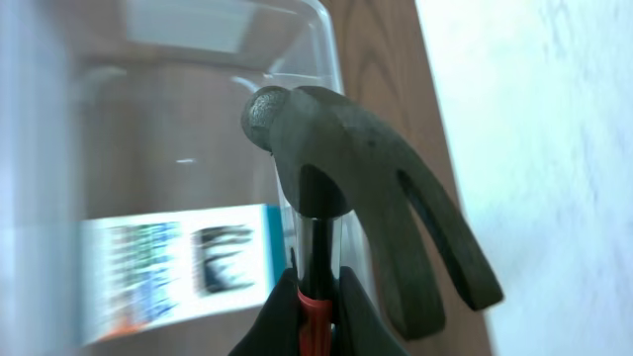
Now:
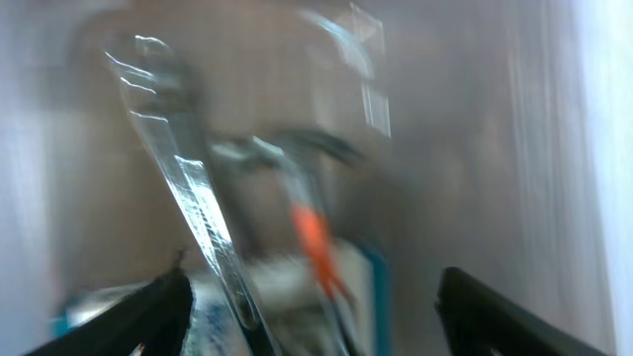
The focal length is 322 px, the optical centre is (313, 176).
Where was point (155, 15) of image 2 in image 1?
[157, 83]
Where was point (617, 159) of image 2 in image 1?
[467, 182]
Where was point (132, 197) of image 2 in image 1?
[134, 177]
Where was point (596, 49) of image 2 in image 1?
[446, 111]
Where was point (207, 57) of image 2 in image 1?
[184, 105]
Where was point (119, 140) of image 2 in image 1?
[131, 146]
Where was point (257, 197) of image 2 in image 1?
[208, 184]
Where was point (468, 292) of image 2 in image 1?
on the gripper
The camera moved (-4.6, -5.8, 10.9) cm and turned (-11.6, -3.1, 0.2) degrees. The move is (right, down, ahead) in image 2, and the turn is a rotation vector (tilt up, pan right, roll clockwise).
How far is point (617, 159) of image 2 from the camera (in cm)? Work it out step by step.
Same point in image 1: (467, 182)
Lens distortion: small
Without the rotation = (467, 182) rotated by (11.6, 3.1, -0.2) degrees = (492, 115)
Disparity in x = 492 - 617 = -125 px
Pixels from centre = 492 - 313 = 179 px
Depth = (focal length * move right - pixels from centre * move ahead) / disparity = (322 * (-4.6) - 179 * 10.9) / (-125) = (-1481.2 - 1951.1) / (-125) = -3432.3 / (-125) = 27.5 cm
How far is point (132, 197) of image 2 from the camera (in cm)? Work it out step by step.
Same point in image 1: (134, 177)
Lens distortion: small
Without the rotation = (134, 177) rotated by (11.6, 3.1, -0.2) degrees = (153, 112)
Disparity in y = 112 - 197 = -85 px
Pixels from centre = 112 - 176 = -64 px
Depth = (focal length * move down - pixels from centre * move ahead) / disparity = (322 * (-5.8) - (-64) * 10.9) / (-85) = (-1867.6 - (-697.6)) / (-85) = -1170 / (-85) = 13.8 cm
